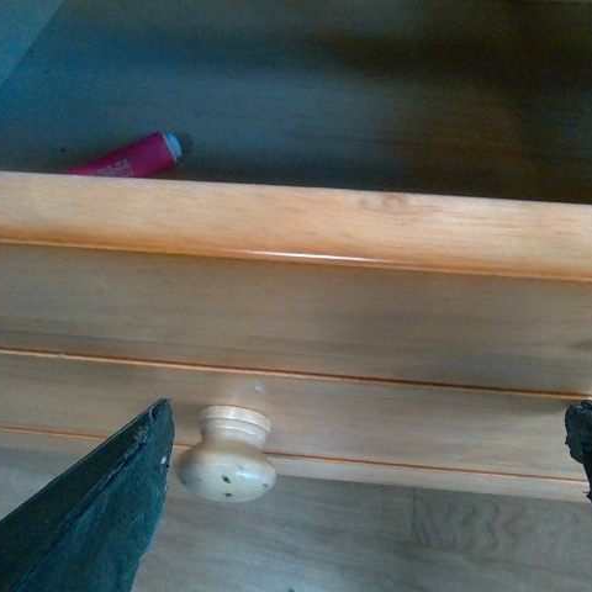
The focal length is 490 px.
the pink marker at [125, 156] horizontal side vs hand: left
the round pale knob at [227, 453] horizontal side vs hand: left
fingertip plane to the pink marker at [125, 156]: 151 millimetres
